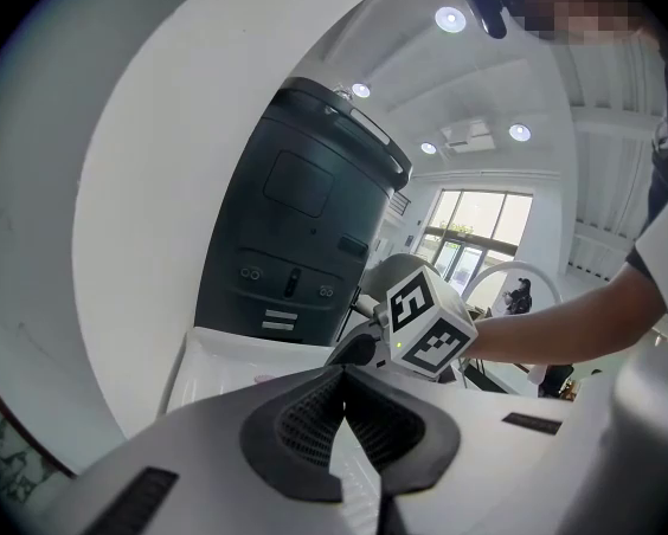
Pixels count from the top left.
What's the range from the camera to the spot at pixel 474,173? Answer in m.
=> 4.212 meters.
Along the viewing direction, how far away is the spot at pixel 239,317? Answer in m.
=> 0.451 meters.
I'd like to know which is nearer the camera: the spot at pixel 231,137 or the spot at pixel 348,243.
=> The spot at pixel 231,137.
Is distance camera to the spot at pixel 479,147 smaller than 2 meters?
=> No.
